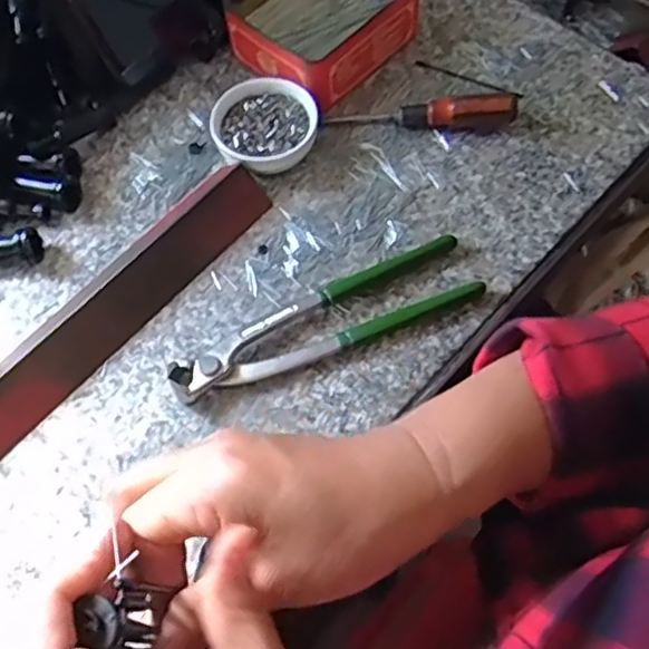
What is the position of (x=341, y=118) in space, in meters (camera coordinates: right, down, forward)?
(0.013, -0.152, 0.506)

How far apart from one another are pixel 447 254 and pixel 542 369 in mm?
173

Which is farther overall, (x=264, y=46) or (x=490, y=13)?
(x=490, y=13)

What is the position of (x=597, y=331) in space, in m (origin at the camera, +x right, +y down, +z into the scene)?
(0.125, 0.003, 0.315)

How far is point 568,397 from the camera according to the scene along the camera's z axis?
0.947ft

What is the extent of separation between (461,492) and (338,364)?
6.81 inches

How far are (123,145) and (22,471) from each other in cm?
24.4

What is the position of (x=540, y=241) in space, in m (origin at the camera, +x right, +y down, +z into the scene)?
(0.143, -0.055, 0.455)

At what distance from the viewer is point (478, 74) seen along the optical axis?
52.2cm

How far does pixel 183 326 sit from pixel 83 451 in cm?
9.6

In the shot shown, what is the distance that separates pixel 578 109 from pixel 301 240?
0.745 ft

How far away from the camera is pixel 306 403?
1.345 feet

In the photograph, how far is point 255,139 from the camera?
0.481m

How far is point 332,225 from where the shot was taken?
18.38 inches

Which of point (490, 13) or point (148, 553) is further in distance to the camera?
point (490, 13)

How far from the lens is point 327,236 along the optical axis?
46.2cm

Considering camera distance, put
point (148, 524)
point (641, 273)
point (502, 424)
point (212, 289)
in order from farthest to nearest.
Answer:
point (641, 273) > point (212, 289) > point (502, 424) > point (148, 524)

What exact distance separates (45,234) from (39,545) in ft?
0.686

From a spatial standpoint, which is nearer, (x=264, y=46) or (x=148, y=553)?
(x=148, y=553)

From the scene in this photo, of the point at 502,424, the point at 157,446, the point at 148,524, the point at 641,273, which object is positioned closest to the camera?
the point at 148,524

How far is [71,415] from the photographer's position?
1.355 ft

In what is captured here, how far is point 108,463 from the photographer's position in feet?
1.312

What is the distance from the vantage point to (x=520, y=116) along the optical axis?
0.498m
